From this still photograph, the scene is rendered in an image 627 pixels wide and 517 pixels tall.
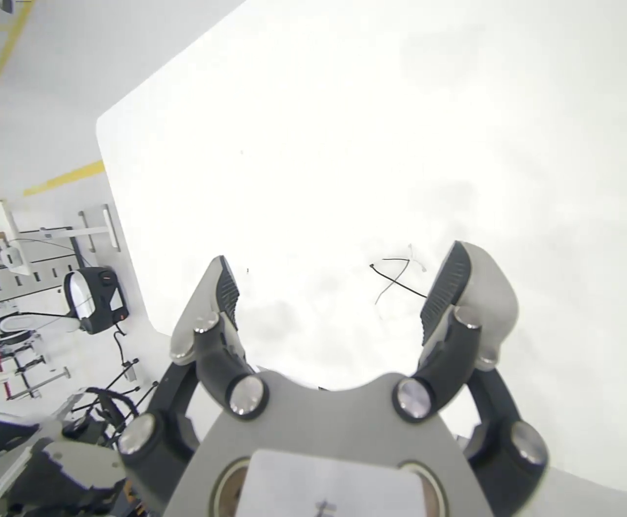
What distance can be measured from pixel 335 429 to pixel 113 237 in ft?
10.266

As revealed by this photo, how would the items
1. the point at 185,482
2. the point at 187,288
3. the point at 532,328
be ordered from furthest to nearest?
the point at 187,288, the point at 532,328, the point at 185,482

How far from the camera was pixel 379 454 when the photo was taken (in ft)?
0.163

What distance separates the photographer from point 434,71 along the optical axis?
0.213 metres

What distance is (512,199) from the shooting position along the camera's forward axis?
0.676 ft

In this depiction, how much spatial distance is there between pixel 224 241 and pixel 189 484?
0.417 metres

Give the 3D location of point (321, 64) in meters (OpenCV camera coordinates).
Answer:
(-0.013, -0.212, 0.262)

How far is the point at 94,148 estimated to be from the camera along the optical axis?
203.4 cm

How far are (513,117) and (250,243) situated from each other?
0.379m

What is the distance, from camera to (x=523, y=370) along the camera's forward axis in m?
0.232

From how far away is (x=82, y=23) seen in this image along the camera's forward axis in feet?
5.583

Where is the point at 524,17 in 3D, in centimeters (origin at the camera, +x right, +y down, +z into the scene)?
(15.7, -18.3, 17.7)

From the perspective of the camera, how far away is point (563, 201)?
0.190 meters

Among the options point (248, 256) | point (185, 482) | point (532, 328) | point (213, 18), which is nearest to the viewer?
point (185, 482)

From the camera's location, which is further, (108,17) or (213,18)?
(108,17)

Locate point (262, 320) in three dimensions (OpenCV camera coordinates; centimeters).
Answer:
(-13.3, 15.1, 41.7)

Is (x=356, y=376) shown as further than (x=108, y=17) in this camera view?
No

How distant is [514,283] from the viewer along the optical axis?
21.9 centimetres

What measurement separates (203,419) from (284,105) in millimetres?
3134

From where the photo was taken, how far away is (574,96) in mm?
174

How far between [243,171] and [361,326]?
30.6cm

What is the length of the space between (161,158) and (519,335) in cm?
65.4
